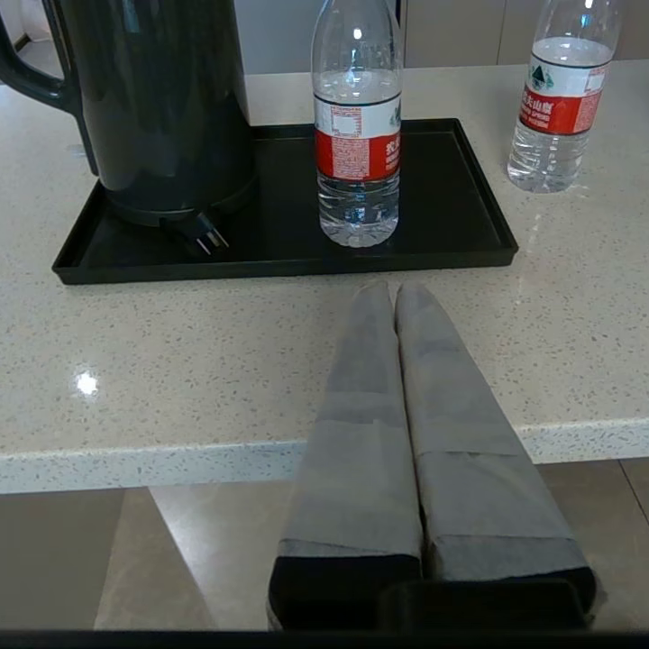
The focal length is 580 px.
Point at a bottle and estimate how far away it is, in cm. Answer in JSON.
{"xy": [355, 34], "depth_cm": 36.8}
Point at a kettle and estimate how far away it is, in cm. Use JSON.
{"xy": [150, 88], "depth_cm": 42.2}
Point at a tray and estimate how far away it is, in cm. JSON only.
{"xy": [451, 235], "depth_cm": 48.1}
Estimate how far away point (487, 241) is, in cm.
47.5
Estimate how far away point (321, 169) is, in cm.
43.5
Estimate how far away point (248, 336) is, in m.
0.403
